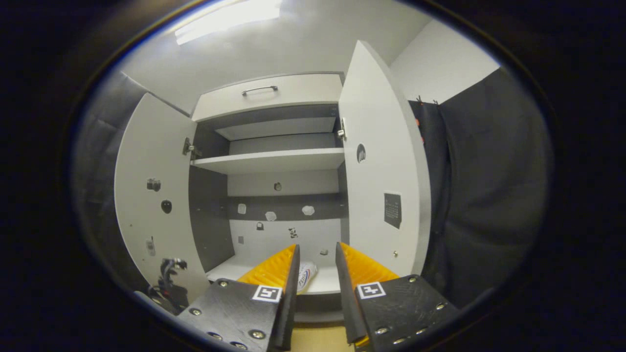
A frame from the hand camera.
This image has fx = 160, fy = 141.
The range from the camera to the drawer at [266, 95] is 39.3 cm.
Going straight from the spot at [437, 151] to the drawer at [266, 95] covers 93.7 cm.
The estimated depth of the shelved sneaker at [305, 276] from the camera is 39.5 cm.
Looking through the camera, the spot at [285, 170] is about 61.9 cm away.
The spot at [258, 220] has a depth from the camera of 61.9 cm.
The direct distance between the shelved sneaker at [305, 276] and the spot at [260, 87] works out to 67.2 cm.
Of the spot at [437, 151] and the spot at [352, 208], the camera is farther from the spot at [437, 151].
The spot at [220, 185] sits 57.5 cm from the camera.
